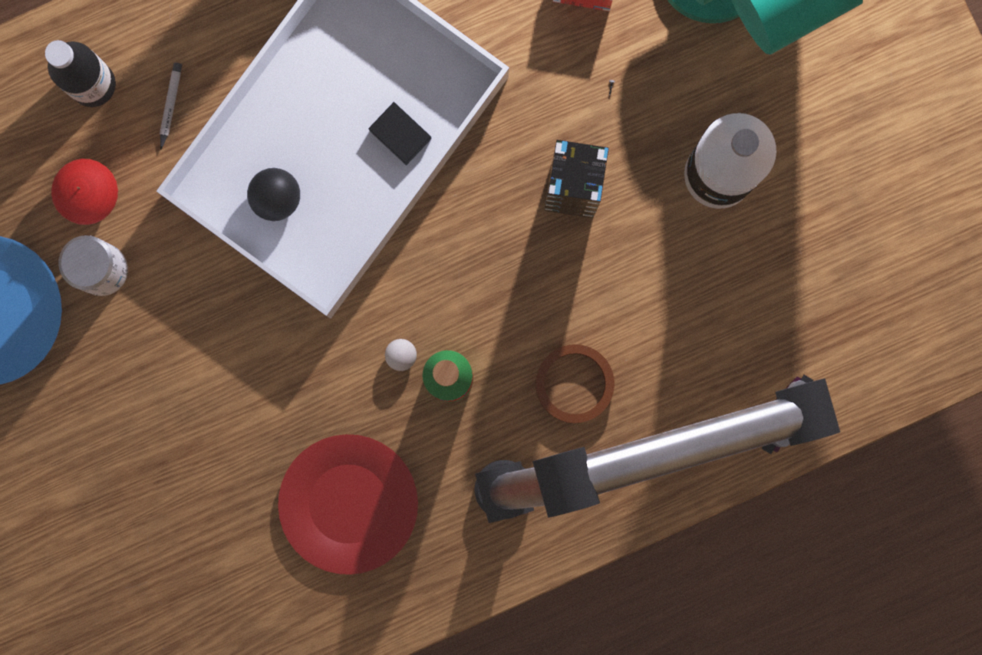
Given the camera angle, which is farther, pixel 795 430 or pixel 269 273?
pixel 269 273

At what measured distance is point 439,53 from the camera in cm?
293.8

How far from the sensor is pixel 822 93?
115.68 inches

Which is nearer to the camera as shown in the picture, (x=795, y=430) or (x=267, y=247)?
(x=795, y=430)

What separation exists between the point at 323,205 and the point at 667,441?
694mm

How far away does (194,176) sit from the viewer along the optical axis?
115.39 inches

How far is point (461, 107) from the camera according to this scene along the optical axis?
9.629 ft

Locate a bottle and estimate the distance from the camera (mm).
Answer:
(80, 73), 2773 mm

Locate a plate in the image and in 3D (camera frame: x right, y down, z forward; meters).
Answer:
(347, 504), at (-0.179, 0.222, 2.909)

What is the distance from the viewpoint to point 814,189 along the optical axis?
115.44 inches

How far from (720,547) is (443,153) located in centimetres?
117.5

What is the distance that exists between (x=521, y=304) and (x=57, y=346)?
1.923 feet

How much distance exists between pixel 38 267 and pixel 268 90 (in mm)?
364

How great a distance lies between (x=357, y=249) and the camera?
292.6cm

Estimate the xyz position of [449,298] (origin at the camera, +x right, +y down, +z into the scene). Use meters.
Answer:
(-0.052, -0.036, 2.926)

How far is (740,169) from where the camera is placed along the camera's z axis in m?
2.665

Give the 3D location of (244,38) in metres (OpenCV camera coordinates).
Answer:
(-0.313, -0.366, 2.943)

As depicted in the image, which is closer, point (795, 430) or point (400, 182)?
point (795, 430)

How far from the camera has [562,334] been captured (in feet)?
9.591
